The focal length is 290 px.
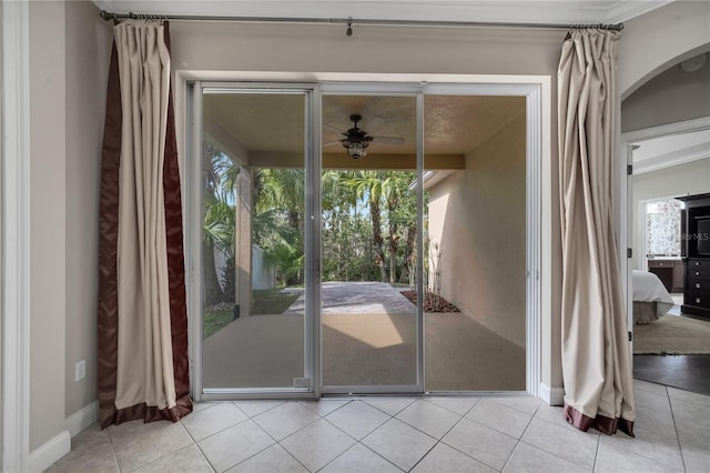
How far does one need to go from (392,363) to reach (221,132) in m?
2.22

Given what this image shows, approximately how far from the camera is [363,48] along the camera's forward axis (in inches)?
79.7

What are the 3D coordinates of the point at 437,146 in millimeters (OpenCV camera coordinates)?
(1371, -1500, 4793)

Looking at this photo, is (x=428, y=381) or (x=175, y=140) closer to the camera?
(x=175, y=140)

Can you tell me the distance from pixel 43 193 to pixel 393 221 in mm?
2078

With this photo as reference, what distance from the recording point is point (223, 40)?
2.00 m

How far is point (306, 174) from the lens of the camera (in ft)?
7.13

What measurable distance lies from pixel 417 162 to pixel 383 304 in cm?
115

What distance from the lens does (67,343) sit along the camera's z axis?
1698 millimetres

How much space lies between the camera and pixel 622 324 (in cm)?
180

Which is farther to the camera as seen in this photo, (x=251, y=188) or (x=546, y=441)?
(x=251, y=188)

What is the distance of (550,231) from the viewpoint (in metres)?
2.04

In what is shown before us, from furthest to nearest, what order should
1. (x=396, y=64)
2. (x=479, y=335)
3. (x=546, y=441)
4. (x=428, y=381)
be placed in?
(x=479, y=335) → (x=428, y=381) → (x=396, y=64) → (x=546, y=441)

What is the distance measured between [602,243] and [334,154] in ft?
6.19

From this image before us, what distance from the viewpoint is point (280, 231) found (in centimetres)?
220

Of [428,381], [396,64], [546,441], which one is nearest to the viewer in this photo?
[546,441]

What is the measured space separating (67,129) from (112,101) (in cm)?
31

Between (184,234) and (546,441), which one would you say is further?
(184,234)

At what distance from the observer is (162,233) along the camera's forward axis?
6.00ft

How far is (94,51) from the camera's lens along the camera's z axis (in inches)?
72.9

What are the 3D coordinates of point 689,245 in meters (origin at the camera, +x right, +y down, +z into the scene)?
(5.69, 0.16, 4.91)

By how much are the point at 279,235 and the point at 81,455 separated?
163 centimetres

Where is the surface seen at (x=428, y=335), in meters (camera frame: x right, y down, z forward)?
(0.99, 1.33, 3.86)
